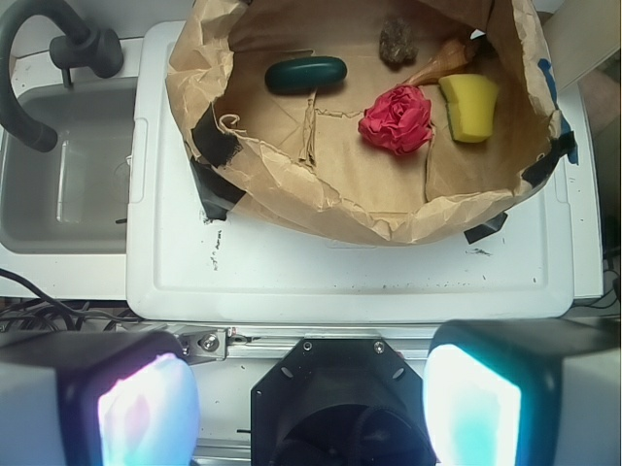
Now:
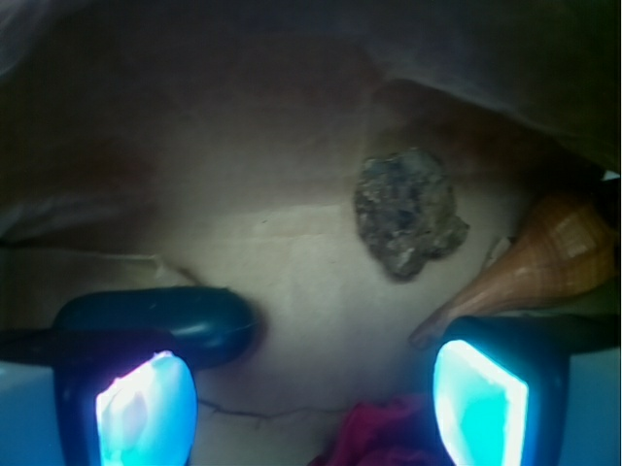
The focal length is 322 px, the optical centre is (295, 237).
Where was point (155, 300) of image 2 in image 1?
[313, 59]
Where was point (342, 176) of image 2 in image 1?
[375, 33]
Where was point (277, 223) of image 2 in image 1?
[349, 50]
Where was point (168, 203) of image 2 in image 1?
[306, 38]
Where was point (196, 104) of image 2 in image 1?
out of view
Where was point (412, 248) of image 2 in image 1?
[399, 48]
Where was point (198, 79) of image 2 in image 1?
out of view
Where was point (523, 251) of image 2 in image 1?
[435, 57]
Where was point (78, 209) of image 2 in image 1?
[268, 37]
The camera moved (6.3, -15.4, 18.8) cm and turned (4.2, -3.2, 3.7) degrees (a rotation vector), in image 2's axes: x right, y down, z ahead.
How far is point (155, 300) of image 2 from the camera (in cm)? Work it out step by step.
Same point in image 1: (313, 59)
Lens distortion: small
Corrected for the turn = (313, 59) rotated by (-4.2, 3.2, -3.7) degrees = (320, 87)
Shift in y = 87 - 300 = -213 px
Pixels from centre = 87 - 237 = -150 px
Depth = (focal length * move down - pixels from centre * move ahead) / shift = (322 * (-15.4) - (-150) * 18.8) / (-213) = (-4958.8 - (-2820)) / (-213) = -2138.8 / (-213) = 10.0 cm
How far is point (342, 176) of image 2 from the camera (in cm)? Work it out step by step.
Same point in image 1: (375, 33)
Lens distortion: too large to triangulate
Estimated depth ~ 11.0 cm
